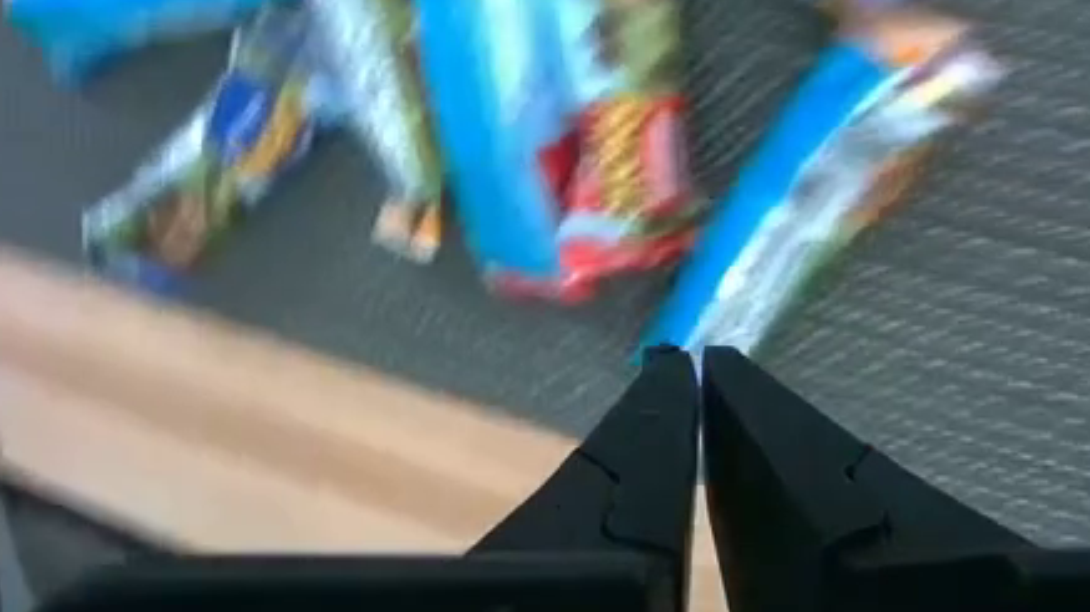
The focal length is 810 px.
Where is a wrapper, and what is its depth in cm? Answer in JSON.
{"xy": [897, 83], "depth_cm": 17.6}
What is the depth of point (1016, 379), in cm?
21.3
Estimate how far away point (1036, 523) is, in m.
0.23
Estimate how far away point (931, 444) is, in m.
0.23
